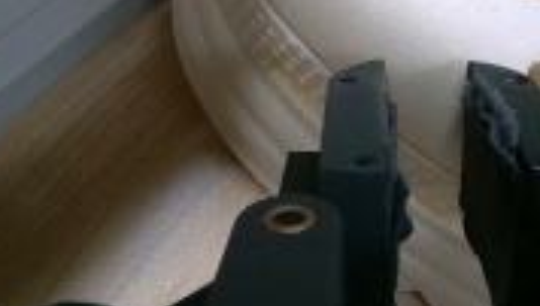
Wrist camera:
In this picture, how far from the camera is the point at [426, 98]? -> Around 9.2 cm
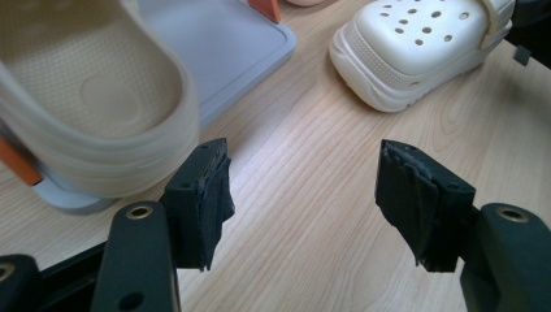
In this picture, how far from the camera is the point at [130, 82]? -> Around 16.5 cm
